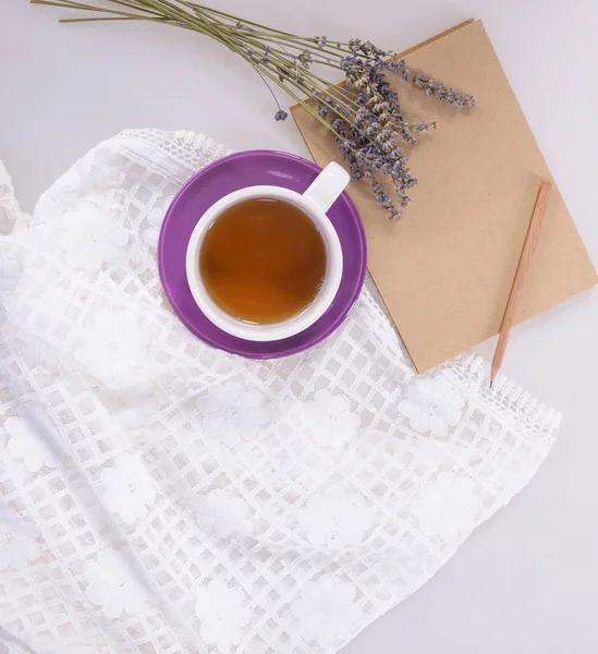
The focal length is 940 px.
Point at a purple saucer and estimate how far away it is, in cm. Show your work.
Position in the image: (217, 190)
Endpoints: (182, 188), (345, 316)
Size in pixels = √((345 − 182)² + (316 − 188)²) = 207 px
Physical size ≈ 15.0 cm
Distance from the camera = focal length × physical size / size in pixels = 940 × 15.0 / 207 = 68.1 cm
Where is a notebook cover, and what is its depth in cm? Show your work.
Position in the image: (462, 207)
Endpoints: (449, 31), (475, 344)
Size in pixels = √((475 − 449)² + (344 − 31)²) = 314 px
Physical size ≈ 23.6 cm
Distance from the camera = focal length × physical size / size in pixels = 940 × 23.6 / 314 = 70.6 cm
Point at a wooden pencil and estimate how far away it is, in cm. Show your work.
Position in the image: (521, 276)
Endpoints: (490, 385), (547, 182)
Size in pixels = √((547 − 490)² + (385 − 182)²) = 211 px
Physical size ≈ 15.6 cm
Distance from the camera = focal length × physical size / size in pixels = 940 × 15.6 / 211 = 69.5 cm
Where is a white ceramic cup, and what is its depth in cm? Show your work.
Position in the image: (321, 221)
Endpoints: (219, 326), (343, 169)
Size in pixels = √((343 − 219)² + (326 − 169)²) = 200 px
Physical size ≈ 13.9 cm
Distance from the camera = focal length × physical size / size in pixels = 940 × 13.9 / 200 = 65.3 cm
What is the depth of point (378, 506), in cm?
71.3
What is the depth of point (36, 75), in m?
0.713
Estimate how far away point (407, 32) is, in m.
0.711
